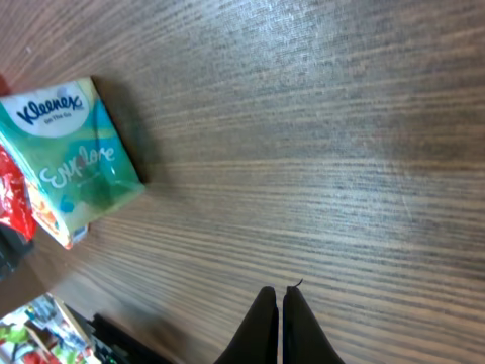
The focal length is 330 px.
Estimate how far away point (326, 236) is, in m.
0.134
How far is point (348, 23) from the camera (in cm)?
8.9
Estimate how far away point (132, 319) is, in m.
0.418
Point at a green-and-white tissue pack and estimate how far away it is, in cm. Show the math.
Location: (51, 124)
Edge pixels: (31, 92), (106, 213)
Span in pixels = √((106 − 31)² + (213 − 92)²) = 142 px
Actual span ≈ 7.2 cm
Distance = focal length × actual span ÷ span in pixels = 330 × 7.2 ÷ 142 = 16.7 cm
